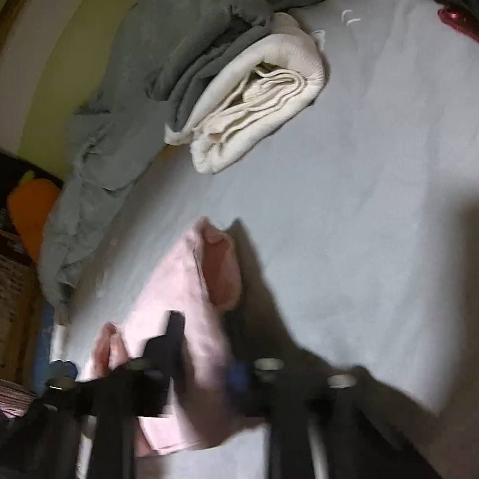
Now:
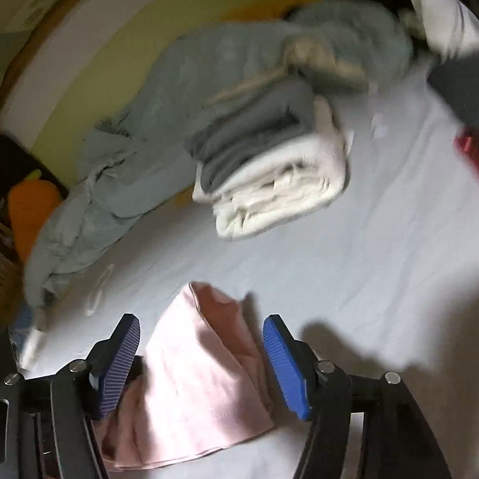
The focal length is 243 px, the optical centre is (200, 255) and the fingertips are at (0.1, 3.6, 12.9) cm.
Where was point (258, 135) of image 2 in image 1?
[211, 51]
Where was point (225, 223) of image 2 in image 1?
[202, 155]
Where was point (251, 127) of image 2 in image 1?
[199, 42]
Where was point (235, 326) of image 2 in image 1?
[223, 268]
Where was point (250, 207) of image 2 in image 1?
[224, 130]
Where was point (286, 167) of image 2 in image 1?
[251, 76]
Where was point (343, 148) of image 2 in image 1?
[315, 45]
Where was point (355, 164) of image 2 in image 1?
[332, 55]
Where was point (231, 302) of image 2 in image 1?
[222, 239]
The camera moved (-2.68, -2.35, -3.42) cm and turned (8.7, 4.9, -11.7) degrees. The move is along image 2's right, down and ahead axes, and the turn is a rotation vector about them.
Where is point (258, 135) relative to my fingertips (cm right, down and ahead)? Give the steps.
Match in image 1: (211, 51)
Lens distortion: too large to triangulate
Depth ≈ 19.4 cm
Right of the camera ≈ 5.2 cm
Down from the camera ≈ -10.8 cm
From the fingertips = (right, down, depth) − fingertips = (5.2, -10.8, 19.4) − (0.1, 3.6, 12.9) = (5.1, -14.4, 6.5) cm
Would the fingertips close on that exact spot? no
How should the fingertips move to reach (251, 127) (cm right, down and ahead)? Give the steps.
Match in image 1: (199, 42)
Lens distortion: too large to triangulate
Depth ≈ 19.0 cm
Right of the camera ≈ 4.5 cm
Down from the camera ≈ -11.4 cm
From the fingertips = (right, down, depth) − fingertips = (4.5, -11.4, 19.0) − (0.1, 3.6, 12.9) = (4.4, -15.0, 6.1) cm
Would the fingertips close on that exact spot? no
